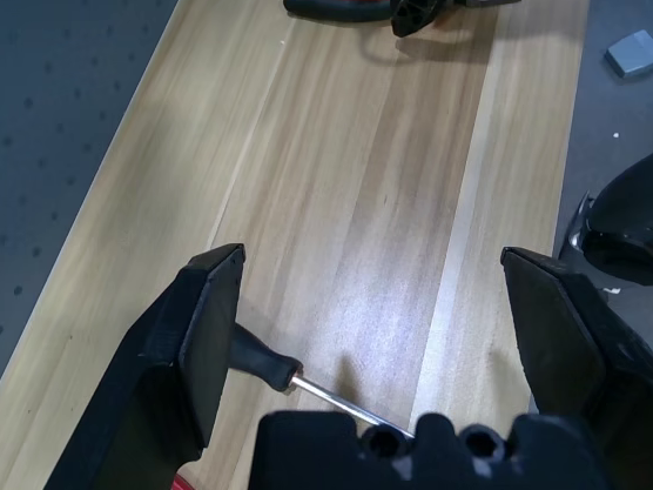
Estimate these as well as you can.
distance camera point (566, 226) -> 80.8 cm
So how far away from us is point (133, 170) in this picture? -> 30.5 cm
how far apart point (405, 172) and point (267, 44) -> 13.9 cm
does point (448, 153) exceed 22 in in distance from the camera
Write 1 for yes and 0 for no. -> 0
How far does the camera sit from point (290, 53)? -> 31.0 cm
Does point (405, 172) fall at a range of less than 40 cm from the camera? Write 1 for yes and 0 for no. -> 1
